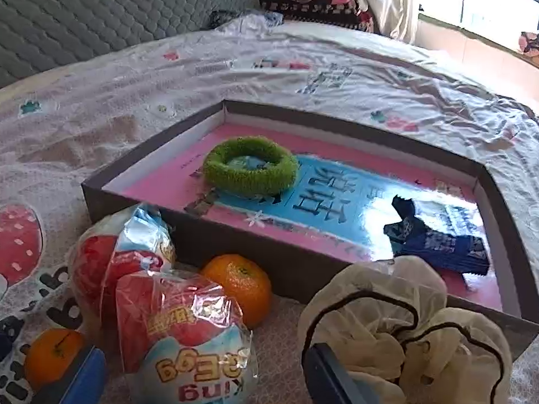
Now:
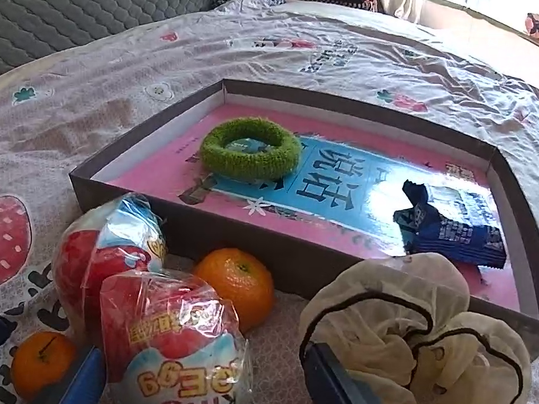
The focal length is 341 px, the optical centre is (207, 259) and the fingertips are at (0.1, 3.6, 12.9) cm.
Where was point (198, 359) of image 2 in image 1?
[210, 347]
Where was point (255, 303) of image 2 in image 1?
[254, 302]
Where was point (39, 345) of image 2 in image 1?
[54, 340]
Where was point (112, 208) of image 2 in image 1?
[128, 215]
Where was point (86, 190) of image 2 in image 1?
[96, 199]
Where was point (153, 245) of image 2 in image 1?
[165, 250]
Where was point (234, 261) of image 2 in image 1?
[235, 265]
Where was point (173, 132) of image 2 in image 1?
[177, 148]
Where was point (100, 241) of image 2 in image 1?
[118, 245]
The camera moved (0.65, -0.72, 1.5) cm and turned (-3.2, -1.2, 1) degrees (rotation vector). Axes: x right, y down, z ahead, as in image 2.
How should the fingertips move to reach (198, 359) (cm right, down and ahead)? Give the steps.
Same point in image 1: (210, 347)
Lens distortion: small
Without the rotation = (210, 347) rotated by (3.2, 1.2, -1) degrees = (218, 327)
Disparity in y = 327 − 359 = -32 px
Pixels from centre = 327 − 259 = 68 px
Depth = (focal length × move down − pixels from centre × move ahead) / disparity = (341 × (-0.72) − 68 × 1.5) / (-32) = (-245.52 − 102) / (-32) = -347.52 / (-32) = 10.9 cm
Right of the camera = (x − centre x) × depth / focal length = (198 − 207) × 10.9 / 341 = -0.3 cm
Down from the camera = (y − centre y) × depth / focal length = (359 − 259) × 10.9 / 341 = 3.2 cm
Offset = (right, down, depth) − fingertips = (-0.3, 3.2, 10.9) − (0.1, 3.6, 12.9) = (-0.4, -0.4, -2.0) cm
Is that point where the fingertips would close? yes
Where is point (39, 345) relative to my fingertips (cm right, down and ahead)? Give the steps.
Same point in image 1: (54, 340)
Lens distortion: too large to triangulate
Estimated depth ≈ 13.6 cm
Right of the camera ≈ -7.5 cm
Down from the camera ≈ 3.8 cm
Offset = (right, down, depth) − fingertips = (-7.5, 3.8, 13.6) − (0.1, 3.6, 12.9) = (-7.6, 0.2, 0.7) cm
Is that point where the fingertips would close? no
